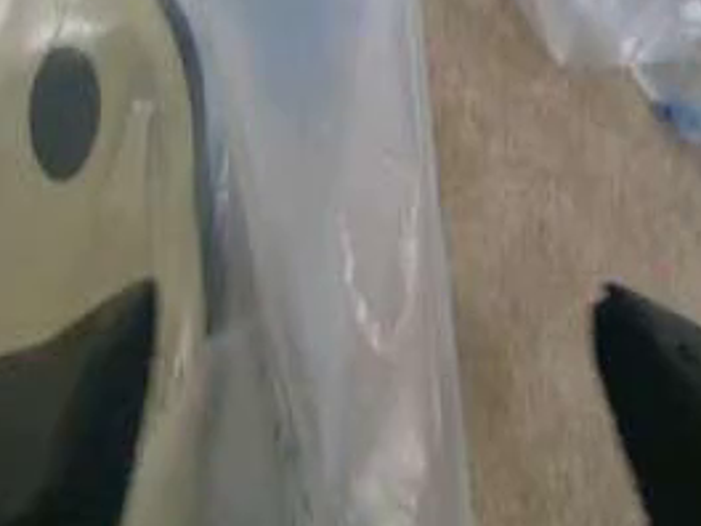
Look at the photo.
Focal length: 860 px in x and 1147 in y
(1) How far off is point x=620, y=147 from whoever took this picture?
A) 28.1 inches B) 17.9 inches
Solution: A)
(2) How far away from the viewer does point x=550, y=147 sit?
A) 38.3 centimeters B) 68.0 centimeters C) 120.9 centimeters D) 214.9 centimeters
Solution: B)
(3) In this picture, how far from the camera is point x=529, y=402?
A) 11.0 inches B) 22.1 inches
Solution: B)
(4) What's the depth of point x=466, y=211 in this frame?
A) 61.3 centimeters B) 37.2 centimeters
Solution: A)
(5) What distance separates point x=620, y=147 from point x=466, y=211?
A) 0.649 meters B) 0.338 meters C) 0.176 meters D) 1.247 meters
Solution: C)
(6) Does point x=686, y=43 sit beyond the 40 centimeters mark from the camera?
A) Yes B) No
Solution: A)
